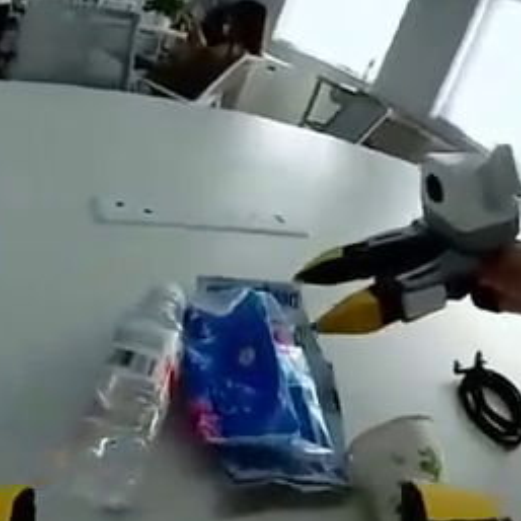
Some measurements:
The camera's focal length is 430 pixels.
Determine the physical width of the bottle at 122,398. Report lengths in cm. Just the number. 4.3
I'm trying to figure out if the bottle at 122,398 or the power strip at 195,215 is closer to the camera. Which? bottle
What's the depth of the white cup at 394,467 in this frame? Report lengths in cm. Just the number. 25.5
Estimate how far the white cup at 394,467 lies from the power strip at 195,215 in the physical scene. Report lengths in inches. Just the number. 15.1
